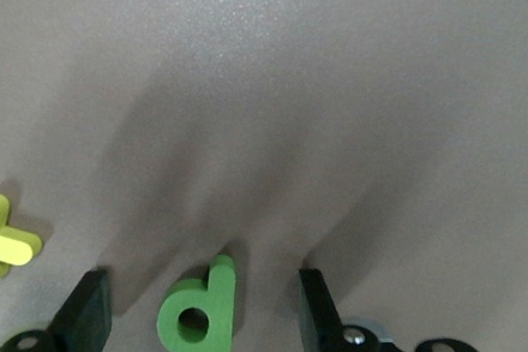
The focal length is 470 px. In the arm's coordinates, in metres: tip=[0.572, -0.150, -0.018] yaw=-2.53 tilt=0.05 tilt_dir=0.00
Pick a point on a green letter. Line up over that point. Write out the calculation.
Green letter: at (198, 315)
Going straight down, the gripper lands at: (203, 287)
Gap right in the picture ≈ -0.001 m
Gap up in the picture ≈ -0.004 m
Picture right, in the arm's axes = (cos(yaw), sin(yaw)) = (cos(-2.53), sin(-2.53)) = (-0.819, -0.574)
Picture up, in the arm's axes = (-sin(yaw), cos(yaw)) = (0.574, -0.819)
Move = gap right × picture right + gap up × picture up = -0.001 × (-0.819, -0.574) + (-0.004) × (0.574, -0.819) = (-0.001, 0.004) m
Goal = tip + move = (0.572, -0.150) + (-0.001, 0.004) = (0.571, -0.146) m
Length of the move = √((-0.001)² + 0.004²) = 0.004 m
Lined up before the move (within 0.02 m)? 0.004 < 0.02, so yes
